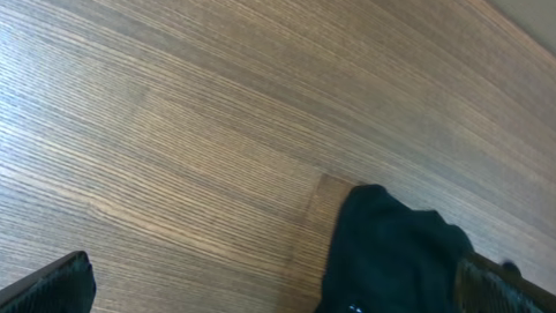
What is the current distance between the fingertips and the black garment at [385, 305]? Report lengths in centimeters. Number only.
28.9
